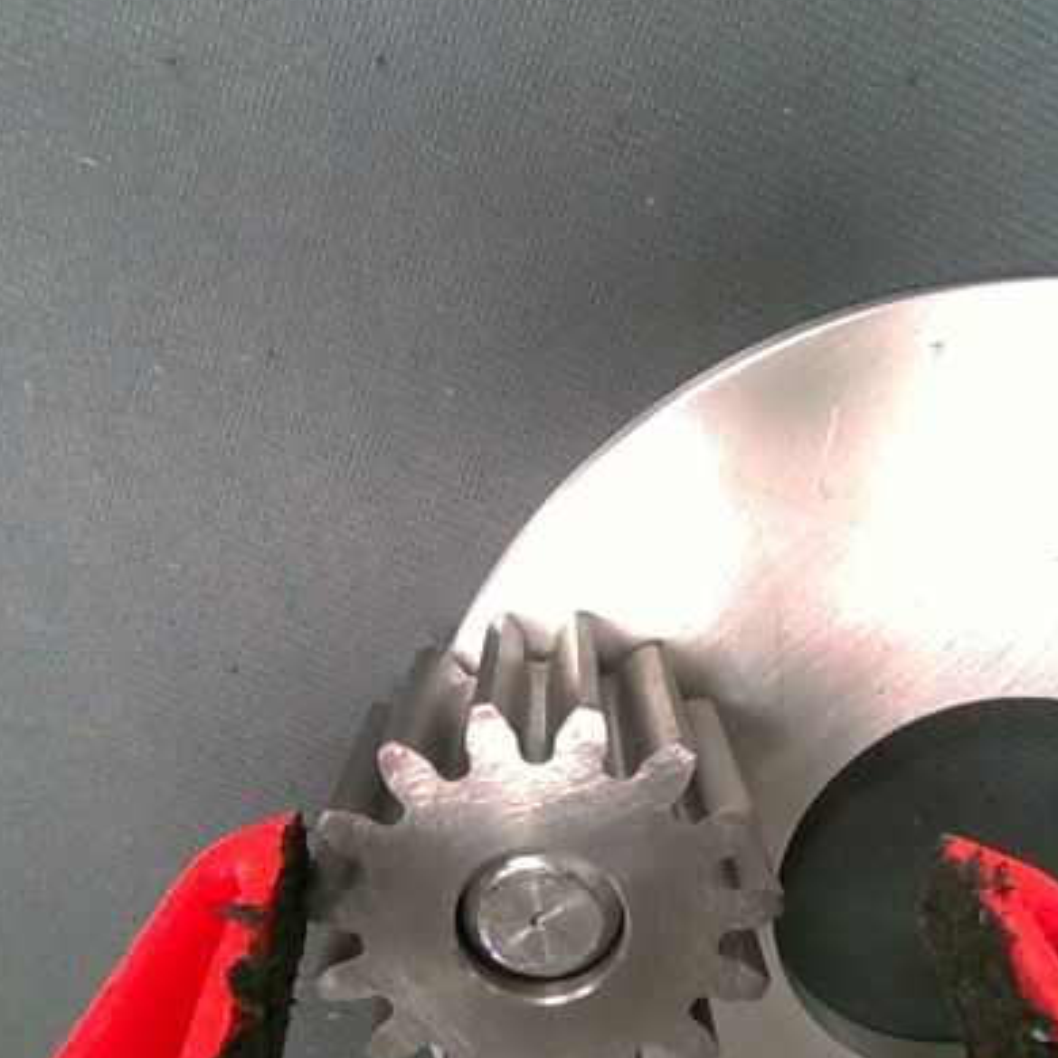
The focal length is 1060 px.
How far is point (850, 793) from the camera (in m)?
0.129
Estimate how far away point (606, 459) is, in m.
0.100
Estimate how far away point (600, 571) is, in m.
0.104
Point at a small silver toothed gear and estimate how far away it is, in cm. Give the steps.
Location: (546, 880)
Edge pixels: (316, 888), (759, 845)
Span in pixels = sqrt((759 - 316)^2 + (888 - 845)^2) = 445 px
Physical span ≈ 3.7 cm
Distance from the camera = focal length * physical span / span in pixels = 1060 * 3.7 / 445 = 8.8 cm
